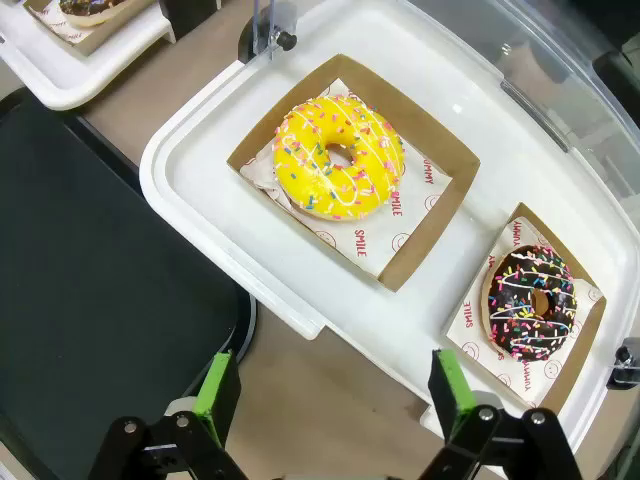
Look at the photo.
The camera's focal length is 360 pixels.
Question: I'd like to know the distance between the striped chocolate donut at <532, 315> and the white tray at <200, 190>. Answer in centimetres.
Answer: 26.0 centimetres

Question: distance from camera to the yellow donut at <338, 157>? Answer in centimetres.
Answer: 25.5 centimetres

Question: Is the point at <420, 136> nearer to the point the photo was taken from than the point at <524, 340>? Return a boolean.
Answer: False

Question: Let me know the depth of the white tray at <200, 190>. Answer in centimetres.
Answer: 24.6 centimetres

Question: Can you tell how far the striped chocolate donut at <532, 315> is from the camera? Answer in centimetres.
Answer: 23.3 centimetres

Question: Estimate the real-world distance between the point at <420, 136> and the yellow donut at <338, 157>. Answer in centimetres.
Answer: 7.2 centimetres

